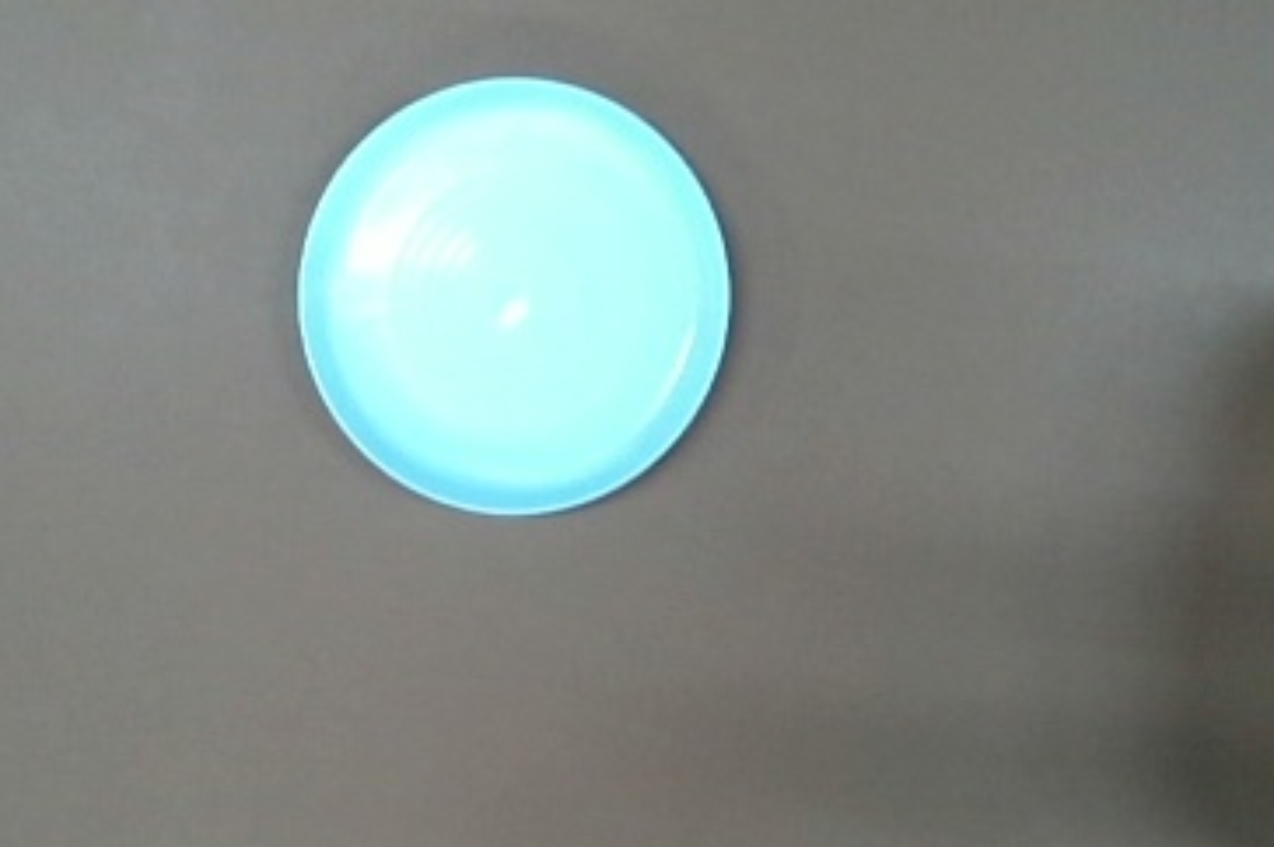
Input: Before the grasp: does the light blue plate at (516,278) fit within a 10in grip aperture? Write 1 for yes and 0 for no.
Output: 1
